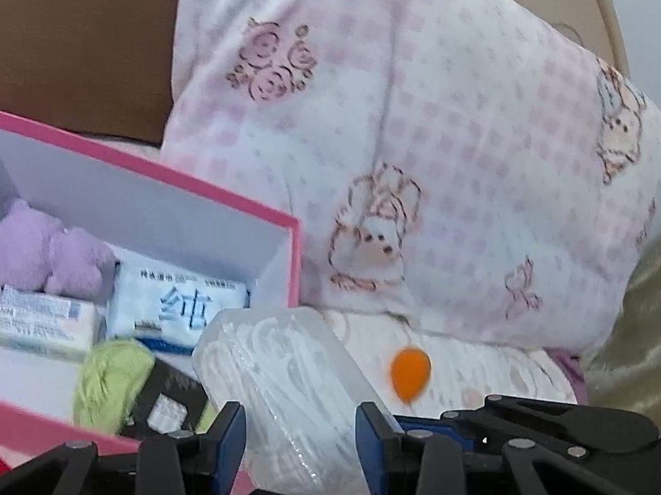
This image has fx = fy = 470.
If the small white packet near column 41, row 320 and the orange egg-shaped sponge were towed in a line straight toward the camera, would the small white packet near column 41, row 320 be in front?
yes
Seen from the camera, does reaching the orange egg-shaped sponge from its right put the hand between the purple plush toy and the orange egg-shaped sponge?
no
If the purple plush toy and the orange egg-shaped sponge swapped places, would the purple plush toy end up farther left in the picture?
no
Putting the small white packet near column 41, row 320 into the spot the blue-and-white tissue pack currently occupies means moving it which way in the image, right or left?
right
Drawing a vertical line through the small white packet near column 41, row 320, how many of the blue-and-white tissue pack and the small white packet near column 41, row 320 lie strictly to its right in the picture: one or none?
one
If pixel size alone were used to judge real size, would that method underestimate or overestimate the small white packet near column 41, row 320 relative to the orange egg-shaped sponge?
overestimate
